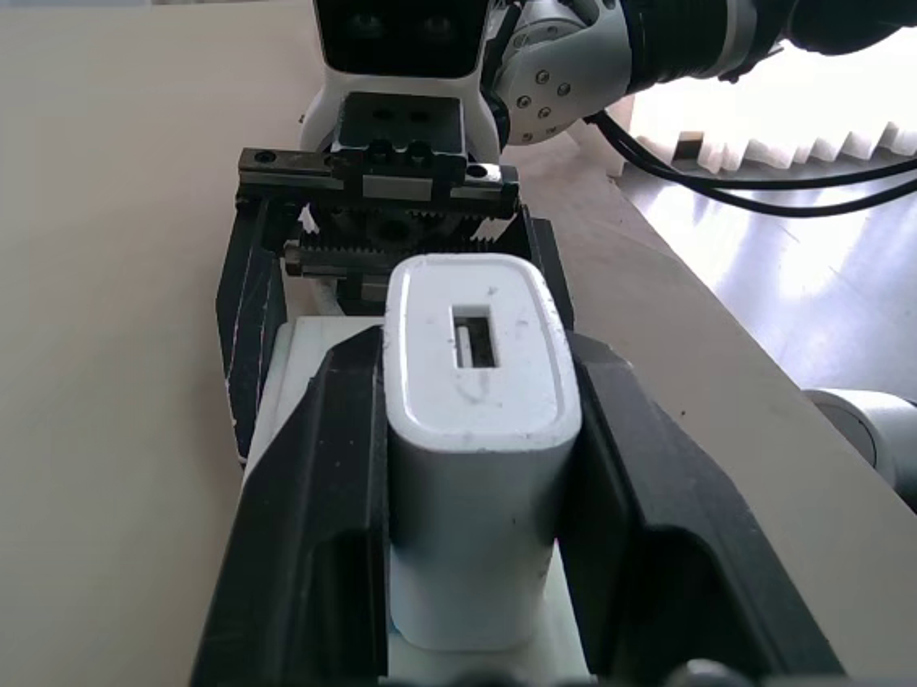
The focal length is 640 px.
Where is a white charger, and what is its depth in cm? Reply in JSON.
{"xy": [480, 371], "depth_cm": 7.7}
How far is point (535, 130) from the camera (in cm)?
26.4
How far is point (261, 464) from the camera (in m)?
0.066
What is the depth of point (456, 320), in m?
0.087
